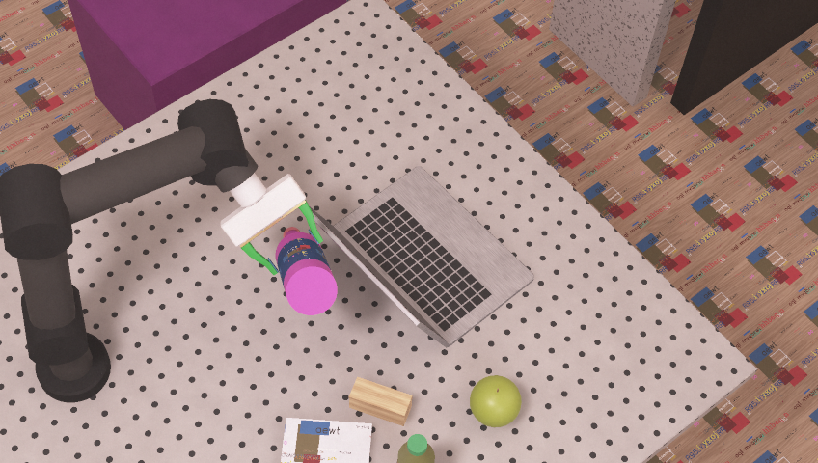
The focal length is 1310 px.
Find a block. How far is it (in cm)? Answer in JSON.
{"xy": [380, 401], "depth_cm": 212.4}
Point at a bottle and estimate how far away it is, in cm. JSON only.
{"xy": [305, 273], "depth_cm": 192.8}
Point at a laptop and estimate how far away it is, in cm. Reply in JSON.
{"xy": [429, 256], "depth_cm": 230.6}
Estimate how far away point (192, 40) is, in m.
3.075
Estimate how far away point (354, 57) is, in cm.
255.0
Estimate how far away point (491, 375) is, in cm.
214.0
